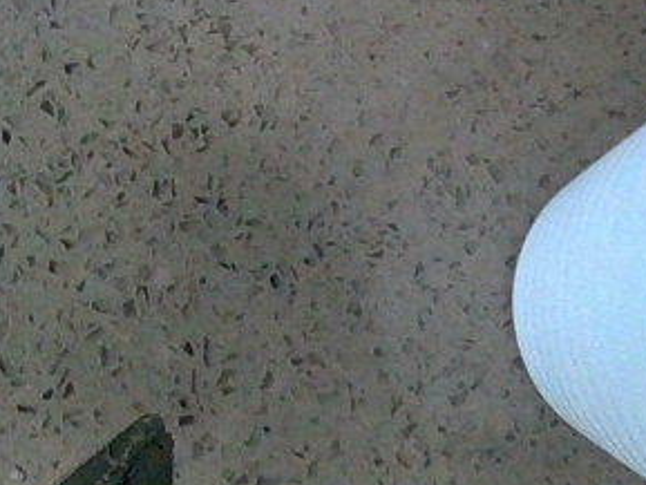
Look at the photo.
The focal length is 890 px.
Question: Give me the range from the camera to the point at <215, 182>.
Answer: 6.3 inches.

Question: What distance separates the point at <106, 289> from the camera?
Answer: 6.1 inches.

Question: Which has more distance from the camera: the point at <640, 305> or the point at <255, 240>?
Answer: The point at <255, 240>.

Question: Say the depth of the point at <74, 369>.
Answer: 6.1 inches.

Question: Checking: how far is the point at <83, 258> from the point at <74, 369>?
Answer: 0.7 inches.

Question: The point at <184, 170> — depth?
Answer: 6.3 inches.

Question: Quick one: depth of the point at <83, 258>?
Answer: 6.1 inches.

